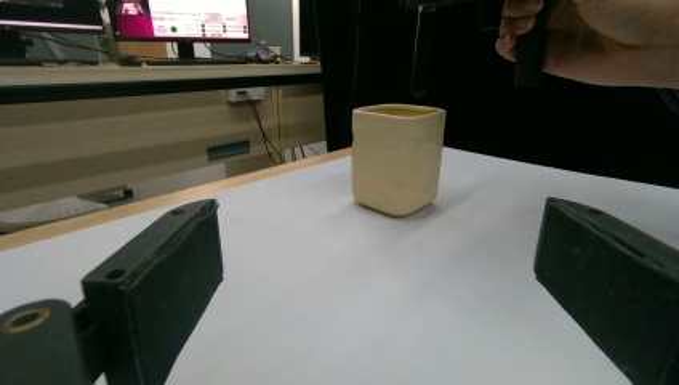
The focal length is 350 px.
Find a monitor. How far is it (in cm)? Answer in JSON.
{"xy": [180, 21], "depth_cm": 158.1}
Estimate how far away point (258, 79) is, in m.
1.248
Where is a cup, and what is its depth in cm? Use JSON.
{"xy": [397, 148], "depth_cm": 34.6}
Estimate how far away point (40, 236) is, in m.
0.373
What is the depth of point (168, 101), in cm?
133.8
